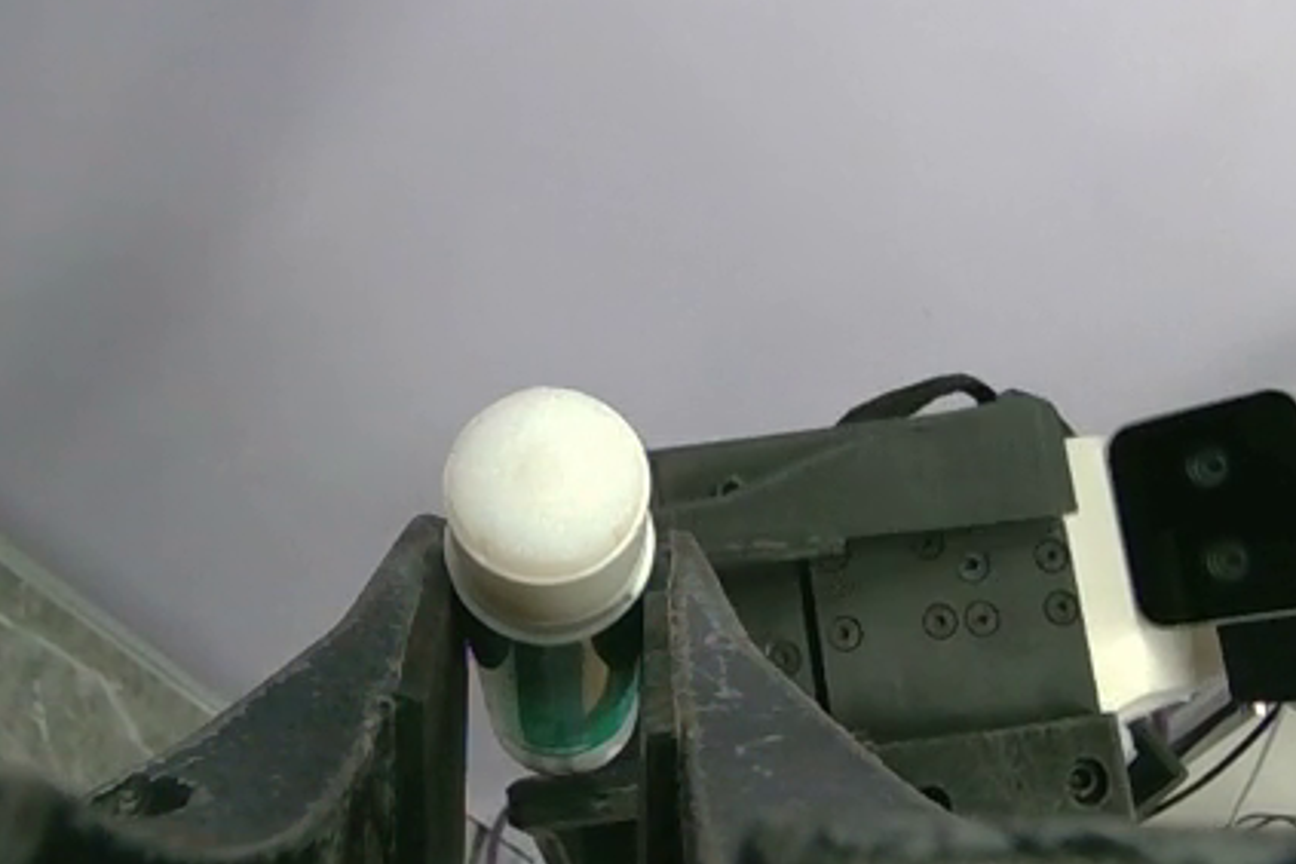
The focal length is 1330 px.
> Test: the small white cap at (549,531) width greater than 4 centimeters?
No.
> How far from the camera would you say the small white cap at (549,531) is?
Roughly 10.8 centimeters.
